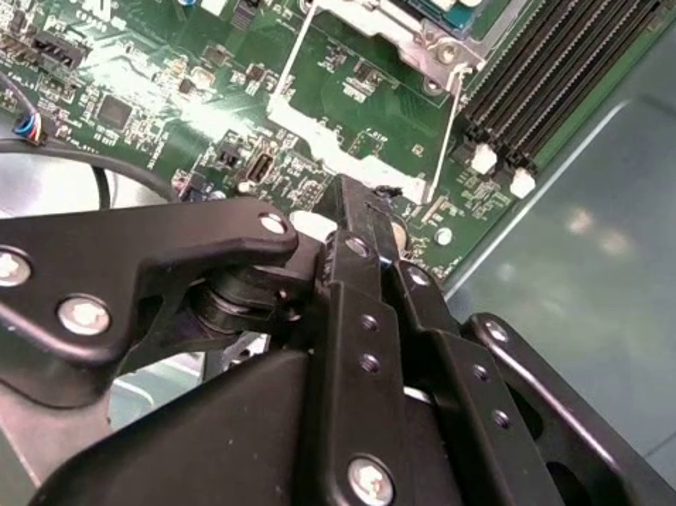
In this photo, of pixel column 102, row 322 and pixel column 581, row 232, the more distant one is pixel column 581, row 232.
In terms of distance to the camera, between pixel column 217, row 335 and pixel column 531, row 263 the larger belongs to pixel column 531, row 263.
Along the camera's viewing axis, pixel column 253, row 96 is 21.3cm out.
